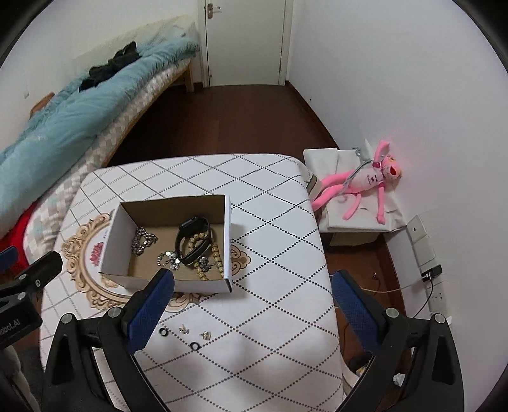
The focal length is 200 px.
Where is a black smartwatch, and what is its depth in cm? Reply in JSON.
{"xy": [196, 225], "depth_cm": 28.9}
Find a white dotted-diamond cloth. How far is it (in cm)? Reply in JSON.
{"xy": [270, 355], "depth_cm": 20.8}
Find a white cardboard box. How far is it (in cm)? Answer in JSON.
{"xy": [161, 216], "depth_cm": 28.9}
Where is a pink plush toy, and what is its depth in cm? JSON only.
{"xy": [353, 182], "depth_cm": 67.8}
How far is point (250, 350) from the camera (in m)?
0.212
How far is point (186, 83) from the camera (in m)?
1.637
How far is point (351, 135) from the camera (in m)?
0.886
